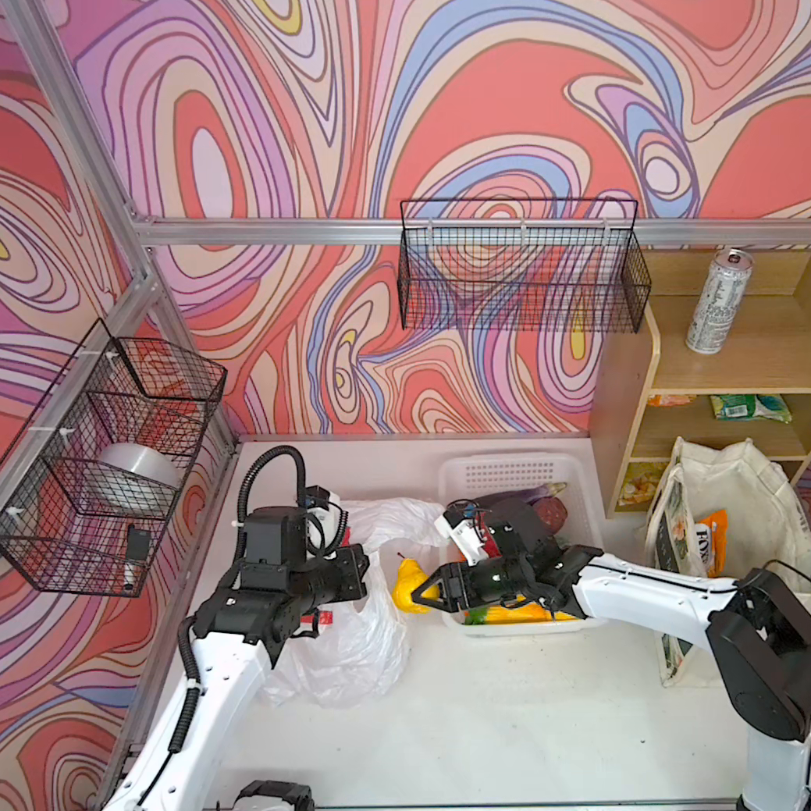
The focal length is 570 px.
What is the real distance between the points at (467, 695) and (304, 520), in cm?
41.7
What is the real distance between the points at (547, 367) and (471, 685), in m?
0.639
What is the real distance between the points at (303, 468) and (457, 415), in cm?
62.8
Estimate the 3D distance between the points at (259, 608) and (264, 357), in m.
0.725
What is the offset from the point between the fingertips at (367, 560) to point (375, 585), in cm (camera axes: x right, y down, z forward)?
1.6, 3.2, -2.3
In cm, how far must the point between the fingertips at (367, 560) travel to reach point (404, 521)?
8.1
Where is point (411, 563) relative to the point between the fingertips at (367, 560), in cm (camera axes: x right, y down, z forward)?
5.6, 1.3, 6.0
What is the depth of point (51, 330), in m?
0.759
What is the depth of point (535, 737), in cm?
83.8
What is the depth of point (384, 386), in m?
1.189
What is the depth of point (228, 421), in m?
1.224
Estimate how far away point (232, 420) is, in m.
1.232
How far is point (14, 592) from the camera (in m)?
0.696
